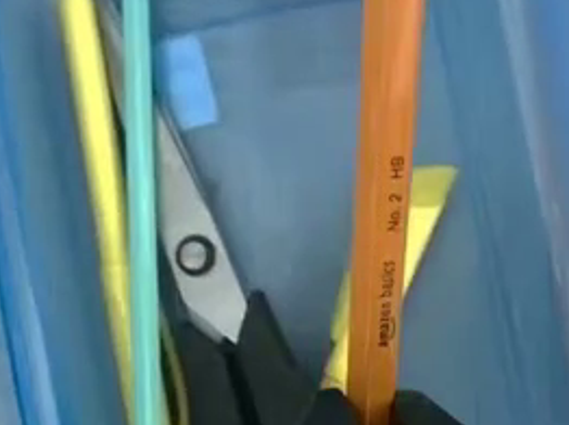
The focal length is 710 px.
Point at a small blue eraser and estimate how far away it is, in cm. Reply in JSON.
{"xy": [183, 66], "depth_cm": 19.6}
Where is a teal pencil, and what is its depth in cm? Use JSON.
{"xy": [140, 92], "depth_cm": 18.6}
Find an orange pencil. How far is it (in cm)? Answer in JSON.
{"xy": [374, 361], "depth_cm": 9.6}
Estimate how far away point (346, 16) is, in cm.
19.5
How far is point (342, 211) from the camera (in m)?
0.195
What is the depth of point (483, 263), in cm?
19.3
